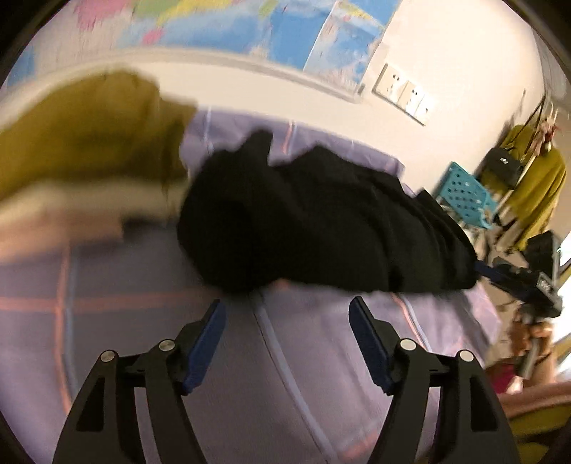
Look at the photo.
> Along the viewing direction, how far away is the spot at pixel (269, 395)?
around 4.8 in
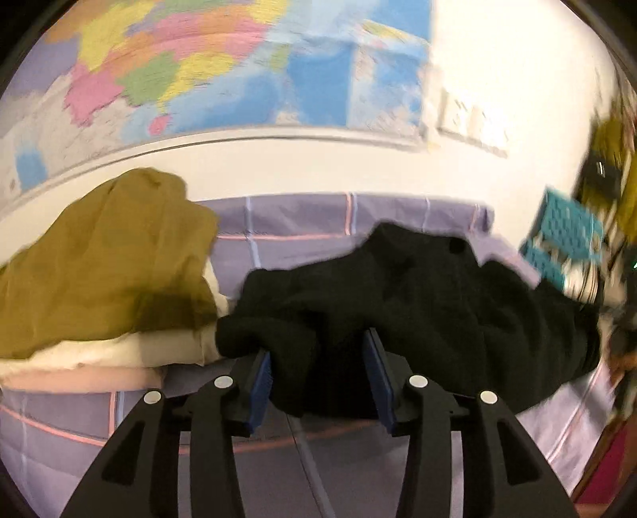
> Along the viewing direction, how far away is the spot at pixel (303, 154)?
around 12.7 in
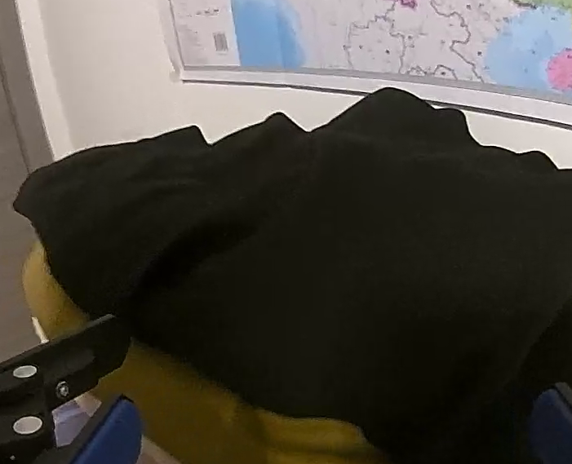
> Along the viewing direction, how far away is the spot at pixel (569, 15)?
around 9.4 in
